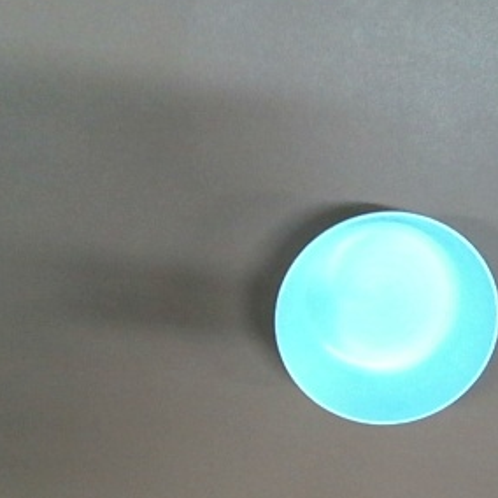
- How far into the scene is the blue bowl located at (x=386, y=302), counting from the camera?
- 39.7 cm
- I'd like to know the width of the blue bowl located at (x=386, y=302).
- 11.9 cm
